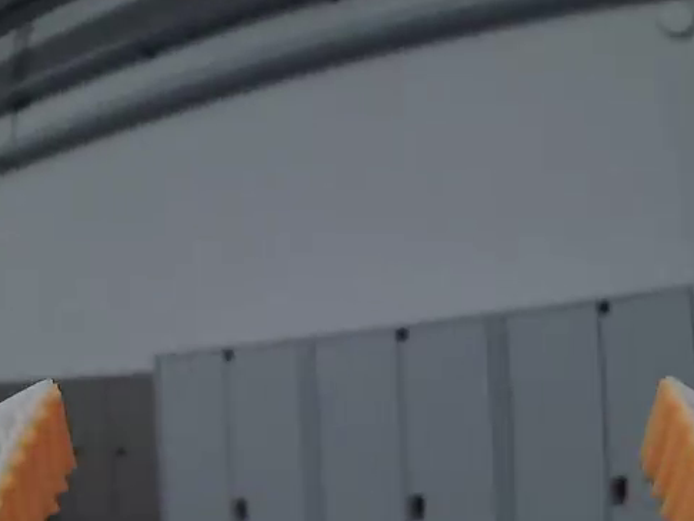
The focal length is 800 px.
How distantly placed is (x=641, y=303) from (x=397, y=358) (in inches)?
47.89

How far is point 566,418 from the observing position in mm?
3425

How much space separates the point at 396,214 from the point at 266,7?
1782 mm

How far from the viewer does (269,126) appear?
4903mm

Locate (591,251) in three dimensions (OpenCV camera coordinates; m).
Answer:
(1.270, -0.049, 3.942)

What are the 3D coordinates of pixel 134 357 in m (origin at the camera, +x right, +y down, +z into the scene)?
(-1.367, 0.621, 4.921)

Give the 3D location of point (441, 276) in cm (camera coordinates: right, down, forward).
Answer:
(51.0, 8.4, 424.6)

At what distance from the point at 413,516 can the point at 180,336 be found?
195.2 centimetres

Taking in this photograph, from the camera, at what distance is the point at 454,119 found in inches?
172.91

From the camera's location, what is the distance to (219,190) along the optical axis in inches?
194.79

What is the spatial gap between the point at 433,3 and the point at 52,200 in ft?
10.325

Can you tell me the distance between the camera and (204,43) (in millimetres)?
5259

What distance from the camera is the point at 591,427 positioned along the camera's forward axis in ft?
11.051

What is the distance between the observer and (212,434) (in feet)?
13.620

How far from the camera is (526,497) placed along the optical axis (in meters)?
3.433

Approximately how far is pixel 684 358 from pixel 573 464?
2.312ft

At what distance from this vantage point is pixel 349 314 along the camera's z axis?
441.5 centimetres

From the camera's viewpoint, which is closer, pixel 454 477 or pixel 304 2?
pixel 454 477

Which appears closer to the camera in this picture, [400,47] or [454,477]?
[454,477]

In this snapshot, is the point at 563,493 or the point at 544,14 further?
the point at 544,14

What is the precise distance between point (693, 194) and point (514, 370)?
1367 mm
